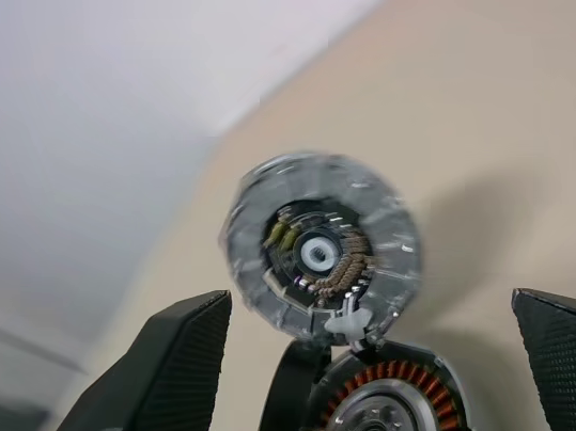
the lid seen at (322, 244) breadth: 3 inches
